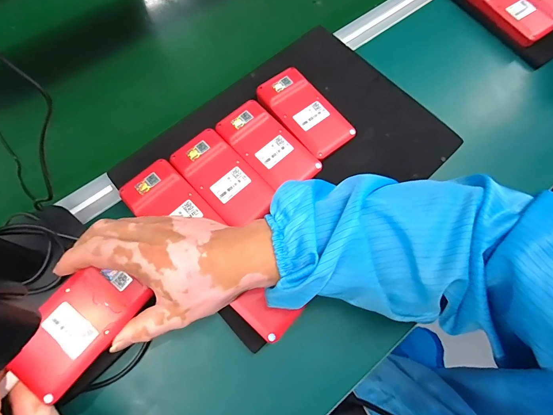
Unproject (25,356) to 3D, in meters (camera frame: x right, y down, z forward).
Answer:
(-0.198, 0.117, 0.245)

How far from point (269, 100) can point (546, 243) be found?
0.940 feet

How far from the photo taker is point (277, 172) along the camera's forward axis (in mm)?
347

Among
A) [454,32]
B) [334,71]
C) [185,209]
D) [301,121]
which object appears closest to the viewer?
[185,209]

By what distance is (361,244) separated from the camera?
249 mm

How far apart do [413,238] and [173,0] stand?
928 mm

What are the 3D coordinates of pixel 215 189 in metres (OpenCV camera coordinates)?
(-0.066, -0.020, 0.335)

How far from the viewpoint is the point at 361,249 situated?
250 mm

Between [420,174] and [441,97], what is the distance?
215 millimetres

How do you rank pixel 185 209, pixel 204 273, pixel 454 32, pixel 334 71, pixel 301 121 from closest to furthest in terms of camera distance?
pixel 204 273 → pixel 185 209 → pixel 301 121 → pixel 334 71 → pixel 454 32

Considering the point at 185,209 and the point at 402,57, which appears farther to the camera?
the point at 402,57

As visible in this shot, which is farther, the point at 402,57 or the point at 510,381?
the point at 402,57

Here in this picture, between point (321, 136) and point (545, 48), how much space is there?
14.75 inches

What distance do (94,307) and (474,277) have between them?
0.31m

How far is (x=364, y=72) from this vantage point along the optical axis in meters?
0.42

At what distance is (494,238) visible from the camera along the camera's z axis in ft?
0.83

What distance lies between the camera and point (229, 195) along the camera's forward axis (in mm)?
334

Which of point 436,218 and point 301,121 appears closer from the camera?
point 436,218

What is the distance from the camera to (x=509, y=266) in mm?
241

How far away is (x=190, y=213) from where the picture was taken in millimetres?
323

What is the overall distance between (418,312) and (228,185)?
0.702 ft

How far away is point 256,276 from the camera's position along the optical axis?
10.19 inches

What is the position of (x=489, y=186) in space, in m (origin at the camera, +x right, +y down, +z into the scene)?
(0.178, -0.019, 0.278)
